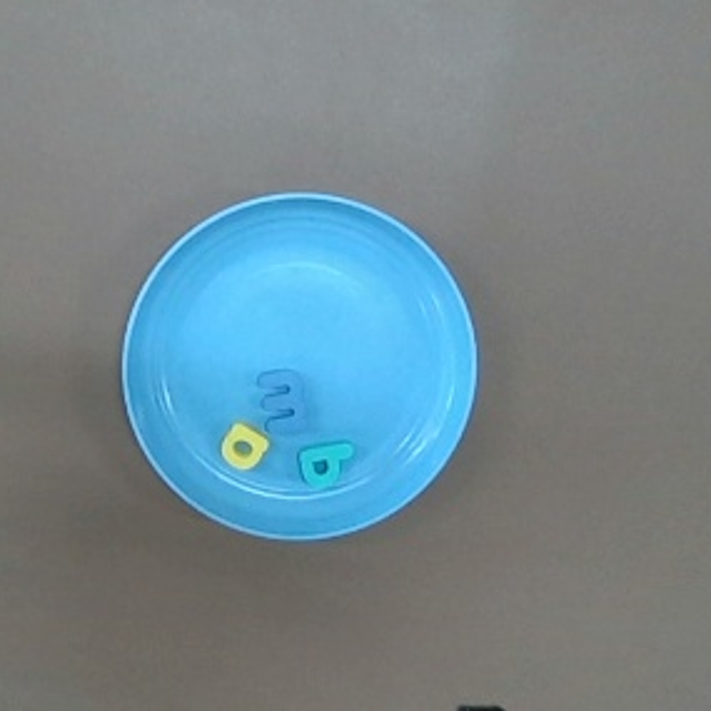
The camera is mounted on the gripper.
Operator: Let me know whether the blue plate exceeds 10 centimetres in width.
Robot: yes
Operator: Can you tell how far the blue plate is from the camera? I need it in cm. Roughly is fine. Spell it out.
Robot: fifty-six centimetres
